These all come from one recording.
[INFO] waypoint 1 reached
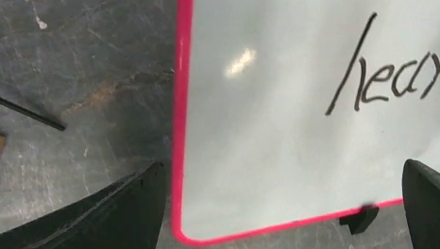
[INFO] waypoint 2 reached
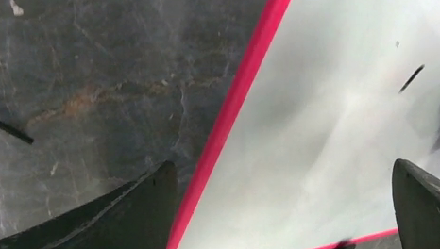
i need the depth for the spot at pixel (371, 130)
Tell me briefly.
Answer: Approximately 208 millimetres.
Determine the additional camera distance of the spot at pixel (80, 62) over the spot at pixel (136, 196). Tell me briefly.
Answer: That's about 125 millimetres.
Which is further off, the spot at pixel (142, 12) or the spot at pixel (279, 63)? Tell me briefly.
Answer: Looks like the spot at pixel (142, 12).
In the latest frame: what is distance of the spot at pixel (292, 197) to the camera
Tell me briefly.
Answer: The depth is 226 millimetres.
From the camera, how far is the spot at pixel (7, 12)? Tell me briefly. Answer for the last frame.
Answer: I'd say 223 millimetres.
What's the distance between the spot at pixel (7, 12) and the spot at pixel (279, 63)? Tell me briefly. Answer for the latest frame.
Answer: approx 150 millimetres
